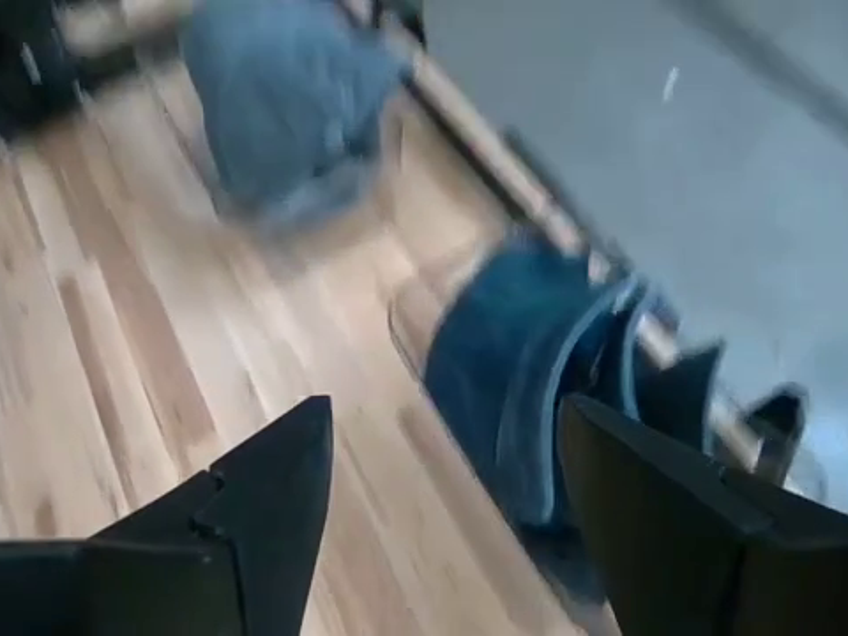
**The gripper should point straight at the cloth at column 294, row 76. How far must it move in each in-plane direction?**
9.7 cm left, 7.7 cm up.

**Tell me how far into the scene the cloth at column 294, row 76 sits, measured from the camera.**
Approx. 45.3 cm.

